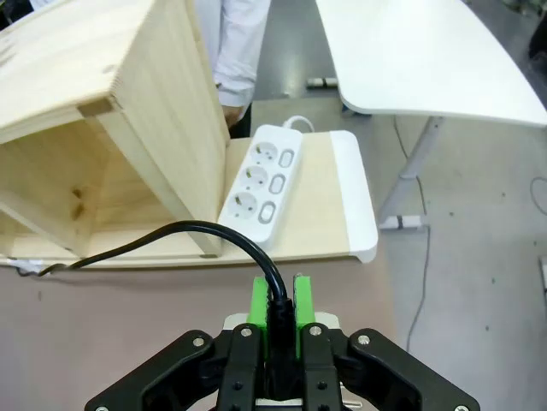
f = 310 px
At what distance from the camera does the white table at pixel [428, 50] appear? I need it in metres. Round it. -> 0.68 m
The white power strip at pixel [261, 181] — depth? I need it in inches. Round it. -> 16 in
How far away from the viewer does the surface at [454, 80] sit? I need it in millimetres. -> 624 mm
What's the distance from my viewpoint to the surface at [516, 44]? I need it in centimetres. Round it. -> 217 cm
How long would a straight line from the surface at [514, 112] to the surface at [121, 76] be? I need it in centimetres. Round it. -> 82 cm
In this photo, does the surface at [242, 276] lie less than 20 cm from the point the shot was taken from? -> Nope
